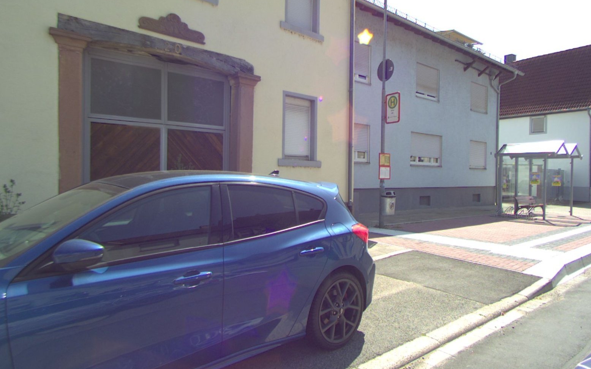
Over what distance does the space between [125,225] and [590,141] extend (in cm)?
2930

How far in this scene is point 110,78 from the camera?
6.43 m

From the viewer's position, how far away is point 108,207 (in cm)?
213

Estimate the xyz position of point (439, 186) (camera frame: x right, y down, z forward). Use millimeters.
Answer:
(6249, 95, 16544)

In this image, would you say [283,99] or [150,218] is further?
[283,99]

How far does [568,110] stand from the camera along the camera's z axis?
25193 millimetres

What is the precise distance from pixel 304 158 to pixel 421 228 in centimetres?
367

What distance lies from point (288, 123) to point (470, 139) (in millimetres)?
12581

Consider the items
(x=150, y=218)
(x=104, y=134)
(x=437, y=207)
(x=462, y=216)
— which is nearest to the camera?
(x=150, y=218)

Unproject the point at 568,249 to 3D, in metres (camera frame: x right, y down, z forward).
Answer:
(5.17, 1.18, 7.29)

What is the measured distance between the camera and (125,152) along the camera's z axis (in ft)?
21.8

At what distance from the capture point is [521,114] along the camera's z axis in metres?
27.3

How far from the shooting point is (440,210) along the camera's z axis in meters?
15.3

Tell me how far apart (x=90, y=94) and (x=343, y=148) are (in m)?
5.94

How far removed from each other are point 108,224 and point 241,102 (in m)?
4.79

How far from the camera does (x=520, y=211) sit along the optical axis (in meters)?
15.8

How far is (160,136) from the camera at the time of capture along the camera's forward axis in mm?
7001

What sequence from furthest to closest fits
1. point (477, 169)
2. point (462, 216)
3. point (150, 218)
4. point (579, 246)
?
point (477, 169)
point (462, 216)
point (579, 246)
point (150, 218)

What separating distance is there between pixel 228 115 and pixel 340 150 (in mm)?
3203

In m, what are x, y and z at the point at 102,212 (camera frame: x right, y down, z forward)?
(-1.10, 0.15, 2.12)

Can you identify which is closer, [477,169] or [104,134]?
[104,134]

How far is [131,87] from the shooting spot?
6671 millimetres

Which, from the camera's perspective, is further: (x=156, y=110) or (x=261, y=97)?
(x=261, y=97)
